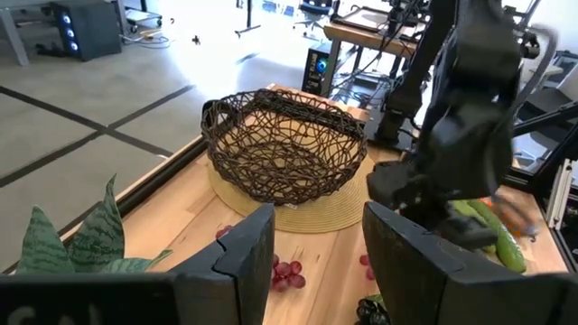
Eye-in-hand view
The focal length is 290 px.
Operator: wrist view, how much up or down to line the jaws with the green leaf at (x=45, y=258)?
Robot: Go 2.8in down.
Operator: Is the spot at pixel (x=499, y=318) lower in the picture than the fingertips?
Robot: Yes.
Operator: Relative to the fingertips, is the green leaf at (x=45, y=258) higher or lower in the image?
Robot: The green leaf at (x=45, y=258) is lower in the image.
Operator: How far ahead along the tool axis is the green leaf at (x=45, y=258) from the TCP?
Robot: Estimated 2.6in.
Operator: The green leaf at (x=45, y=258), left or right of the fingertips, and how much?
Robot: 7.0in to the left, approximately.
